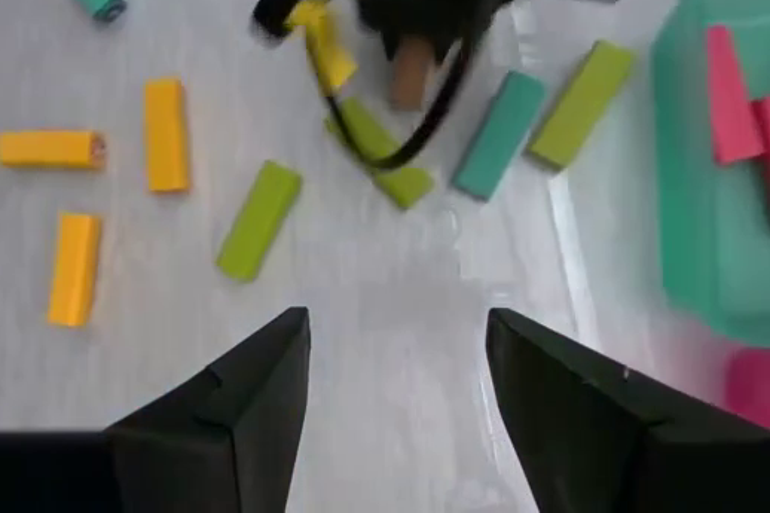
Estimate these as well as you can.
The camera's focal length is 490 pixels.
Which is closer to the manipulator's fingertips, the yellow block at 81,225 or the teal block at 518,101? The teal block
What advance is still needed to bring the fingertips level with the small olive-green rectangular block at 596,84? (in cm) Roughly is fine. 19 cm
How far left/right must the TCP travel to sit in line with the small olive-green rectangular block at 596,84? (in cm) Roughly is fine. 13 cm to the right
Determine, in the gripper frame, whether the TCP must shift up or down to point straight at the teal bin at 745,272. Down
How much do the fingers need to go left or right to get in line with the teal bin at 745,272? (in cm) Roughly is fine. 21 cm to the right
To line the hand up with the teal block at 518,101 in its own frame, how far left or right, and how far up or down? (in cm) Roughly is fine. 9 cm to the right; 4 cm up
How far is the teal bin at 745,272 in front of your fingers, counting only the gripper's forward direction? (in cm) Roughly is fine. 15 cm
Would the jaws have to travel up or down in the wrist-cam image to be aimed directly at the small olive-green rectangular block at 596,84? Up
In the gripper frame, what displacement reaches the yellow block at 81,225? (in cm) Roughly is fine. 19 cm to the left; 5 cm down; 21 cm forward
